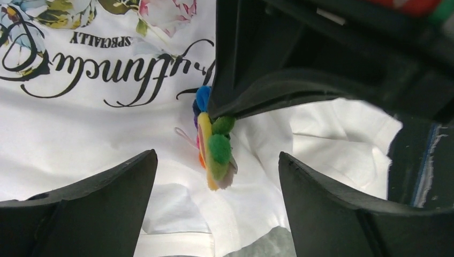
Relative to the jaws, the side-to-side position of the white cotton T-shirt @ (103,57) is 86 millimetres left.
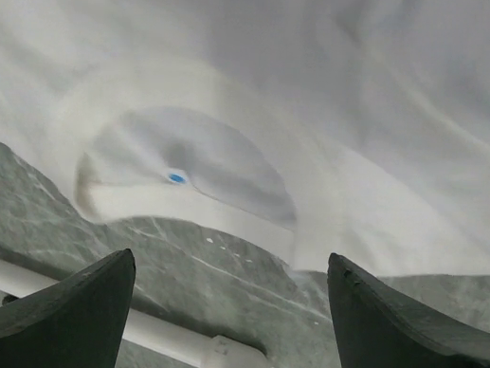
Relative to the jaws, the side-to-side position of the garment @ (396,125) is 73 millimetres right.
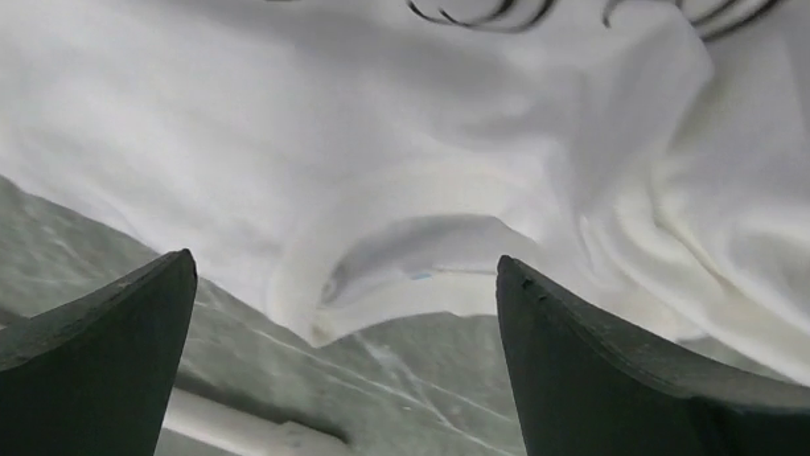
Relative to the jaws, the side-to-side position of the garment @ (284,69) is 26 millimetres left.
